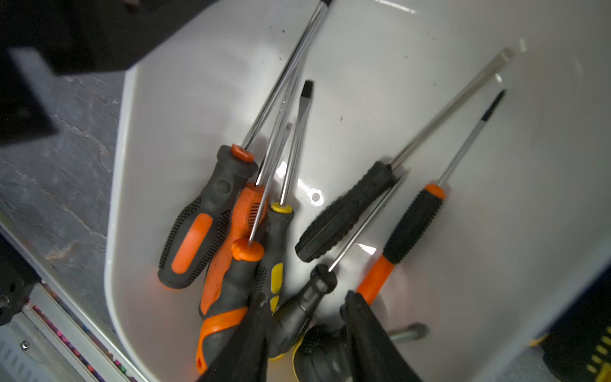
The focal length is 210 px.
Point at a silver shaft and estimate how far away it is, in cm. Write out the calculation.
Position in the image: (395, 187)
Edges: (328, 270), (404, 175)
Apparent size = sqrt((404 - 328)^2 + (270 - 175)^2) = 122 px
Physical size ≈ 7.3 cm
Distance = focal length * physical size / apparent size = 210 * 7.3 / 122 = 12.6 cm
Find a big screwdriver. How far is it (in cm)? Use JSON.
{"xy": [332, 224], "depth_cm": 12.6}
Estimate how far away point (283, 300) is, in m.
0.16
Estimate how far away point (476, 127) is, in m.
0.11
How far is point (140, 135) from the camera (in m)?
0.10
